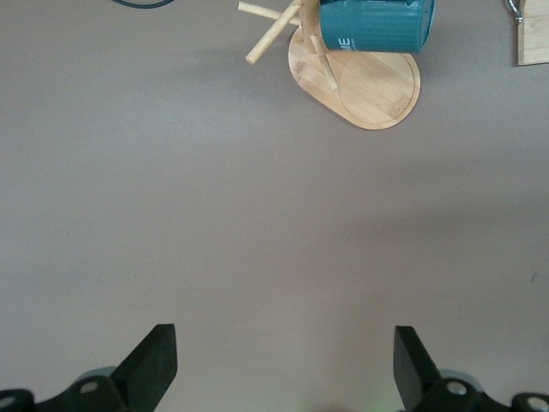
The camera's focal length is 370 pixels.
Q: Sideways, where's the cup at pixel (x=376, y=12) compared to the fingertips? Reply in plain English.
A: Close to 0.073 m to the right.
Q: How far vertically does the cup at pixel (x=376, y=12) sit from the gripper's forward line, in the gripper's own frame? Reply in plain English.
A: 0.226 m up.
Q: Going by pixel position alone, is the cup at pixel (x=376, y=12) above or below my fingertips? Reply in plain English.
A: The cup at pixel (x=376, y=12) appears above the fingertips in the photo.
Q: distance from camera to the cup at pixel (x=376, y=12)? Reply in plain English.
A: About 0.338 m.
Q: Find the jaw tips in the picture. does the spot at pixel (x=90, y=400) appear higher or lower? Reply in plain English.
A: The spot at pixel (x=90, y=400) is lower in the picture.
